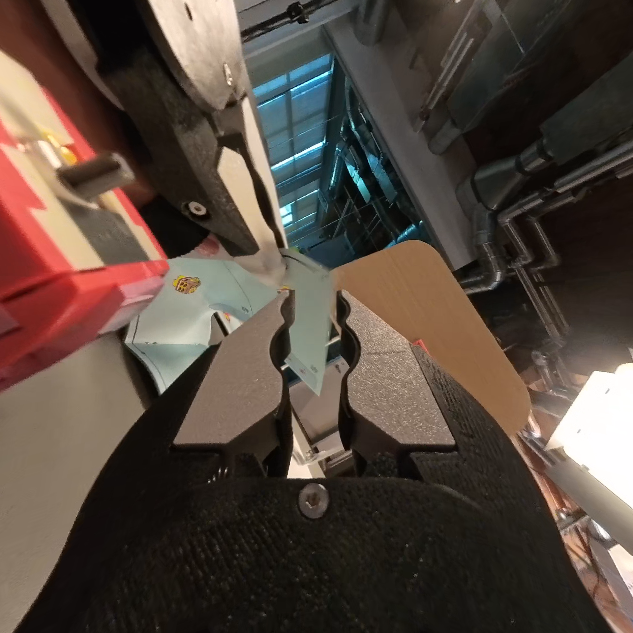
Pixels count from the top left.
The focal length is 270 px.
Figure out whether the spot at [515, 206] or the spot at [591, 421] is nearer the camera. the spot at [591, 421]
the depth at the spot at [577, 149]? 5.5 ft
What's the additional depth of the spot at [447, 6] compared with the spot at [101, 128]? 7.4 ft
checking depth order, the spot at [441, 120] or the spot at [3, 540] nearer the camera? the spot at [3, 540]
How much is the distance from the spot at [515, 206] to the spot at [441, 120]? 4.0 ft
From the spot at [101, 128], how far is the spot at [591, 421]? 3.0 ft
